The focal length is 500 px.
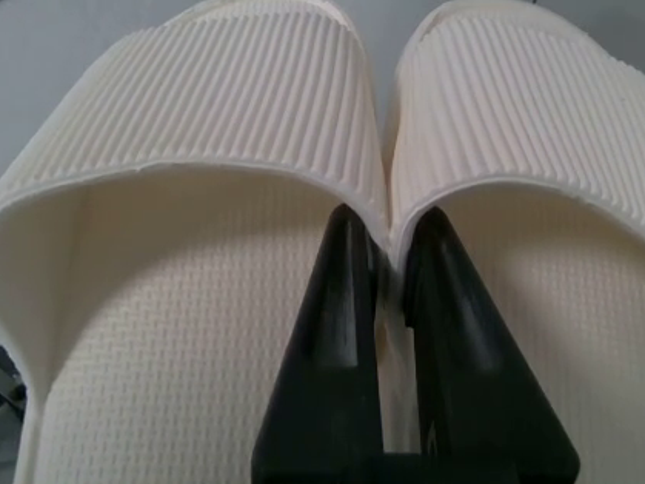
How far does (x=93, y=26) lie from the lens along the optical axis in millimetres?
980

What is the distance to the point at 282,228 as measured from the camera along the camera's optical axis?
0.13 m

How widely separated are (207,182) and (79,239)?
36 mm

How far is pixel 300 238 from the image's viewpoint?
13.3 centimetres

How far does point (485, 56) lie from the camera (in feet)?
0.45

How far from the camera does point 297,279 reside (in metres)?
0.13

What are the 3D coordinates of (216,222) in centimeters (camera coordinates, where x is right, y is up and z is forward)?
(-2.8, 0.5, 13.5)

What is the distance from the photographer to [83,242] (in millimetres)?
135

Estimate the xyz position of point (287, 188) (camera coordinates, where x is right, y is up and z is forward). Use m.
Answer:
(-0.010, 0.014, 0.136)

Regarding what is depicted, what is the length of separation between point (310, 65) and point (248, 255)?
5.3cm

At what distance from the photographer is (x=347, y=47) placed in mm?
143

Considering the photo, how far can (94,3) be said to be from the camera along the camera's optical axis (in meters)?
1.00

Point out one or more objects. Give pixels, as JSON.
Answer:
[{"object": "white slippers", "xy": [247, 147]}]
